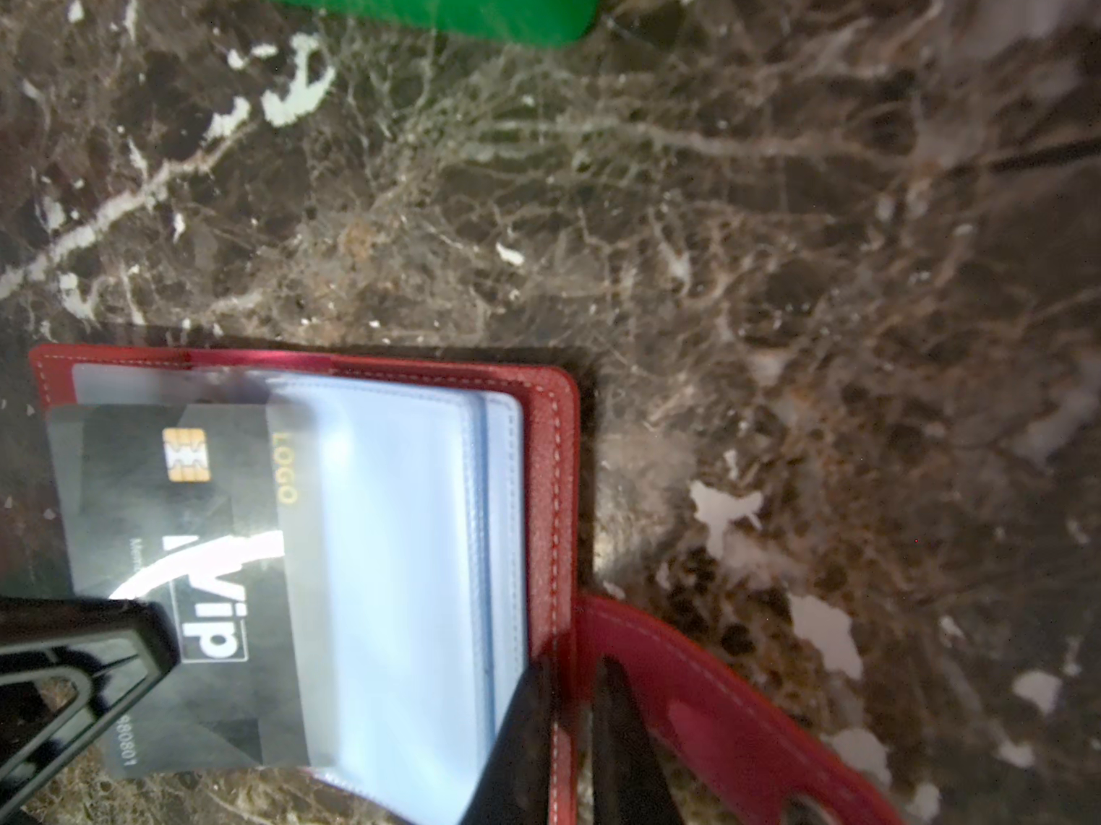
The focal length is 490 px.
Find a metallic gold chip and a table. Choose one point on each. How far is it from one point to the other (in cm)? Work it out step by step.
Metallic gold chip: pixel (186, 457), depth: about 10.5 cm
Table: pixel (855, 258), depth: about 7.2 cm
Offset across the image: about 12.9 cm
Depth offset = 10.5 - 7.2 = 3.3 cm
Total distance = sqrt(offset across the image^2 + depth offset^2) = sqrt(12.9^2 + 3.3^2) = 13.3 cm
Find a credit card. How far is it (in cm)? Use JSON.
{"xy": [179, 558], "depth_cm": 10.8}
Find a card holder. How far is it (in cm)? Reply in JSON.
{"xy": [555, 484], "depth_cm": 8.8}
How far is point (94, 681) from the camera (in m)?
0.11
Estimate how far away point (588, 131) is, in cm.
8.3
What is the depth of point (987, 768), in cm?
7.5
